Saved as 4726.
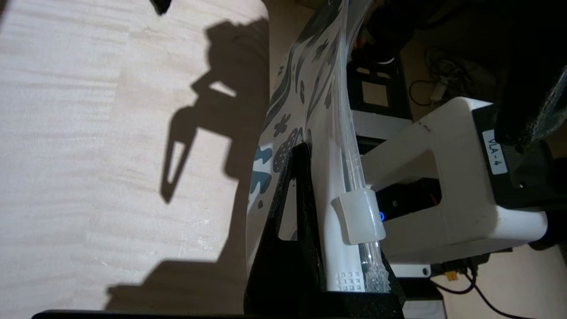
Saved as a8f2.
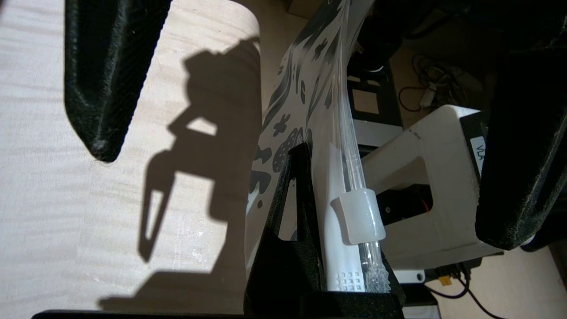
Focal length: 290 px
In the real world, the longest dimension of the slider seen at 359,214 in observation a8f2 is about 1.2 centimetres.
